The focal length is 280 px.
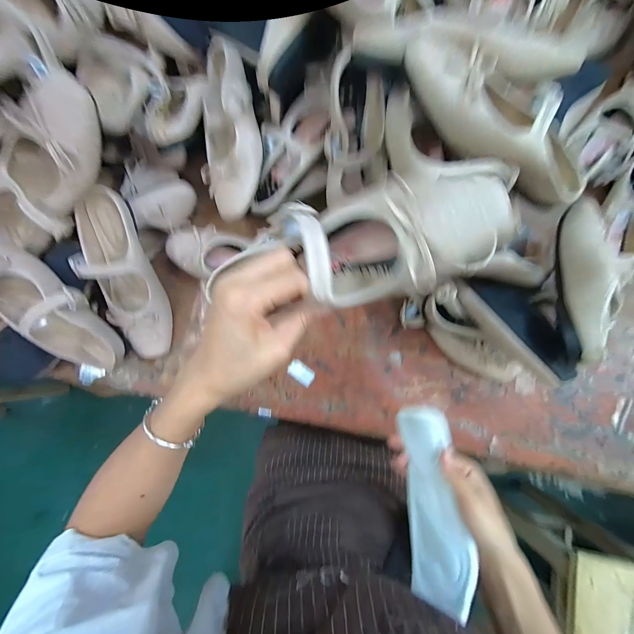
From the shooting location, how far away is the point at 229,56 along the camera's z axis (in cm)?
39.1

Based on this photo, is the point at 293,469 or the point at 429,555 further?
the point at 293,469

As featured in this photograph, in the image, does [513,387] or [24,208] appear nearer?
[24,208]

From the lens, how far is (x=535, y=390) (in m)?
0.409

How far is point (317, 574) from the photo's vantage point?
0.258 m

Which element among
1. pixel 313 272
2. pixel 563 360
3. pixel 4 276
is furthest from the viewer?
pixel 4 276

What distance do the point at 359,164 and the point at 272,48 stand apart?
0.167 metres

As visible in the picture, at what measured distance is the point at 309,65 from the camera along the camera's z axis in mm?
383

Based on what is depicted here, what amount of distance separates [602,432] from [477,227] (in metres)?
0.423

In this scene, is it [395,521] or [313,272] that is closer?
[313,272]

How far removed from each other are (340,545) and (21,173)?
0.604 meters

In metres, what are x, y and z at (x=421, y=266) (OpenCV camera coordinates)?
(0.073, -0.035, 0.194)

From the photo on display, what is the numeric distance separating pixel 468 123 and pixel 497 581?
449mm

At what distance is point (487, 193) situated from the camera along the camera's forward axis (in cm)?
18.8

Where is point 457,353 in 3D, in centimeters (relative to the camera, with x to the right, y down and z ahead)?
(20.0, 5.1, 39.6)

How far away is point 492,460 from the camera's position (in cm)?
39.8

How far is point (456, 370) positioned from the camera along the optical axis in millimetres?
419

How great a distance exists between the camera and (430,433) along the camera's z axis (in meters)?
0.315

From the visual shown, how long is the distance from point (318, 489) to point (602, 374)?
45.3 cm

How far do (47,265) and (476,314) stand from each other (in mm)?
571

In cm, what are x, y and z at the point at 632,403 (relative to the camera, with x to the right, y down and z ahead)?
(44.7, 12.3, 39.5)

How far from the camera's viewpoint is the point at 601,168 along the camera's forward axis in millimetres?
427

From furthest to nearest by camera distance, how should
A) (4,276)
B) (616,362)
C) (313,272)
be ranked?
(616,362), (4,276), (313,272)
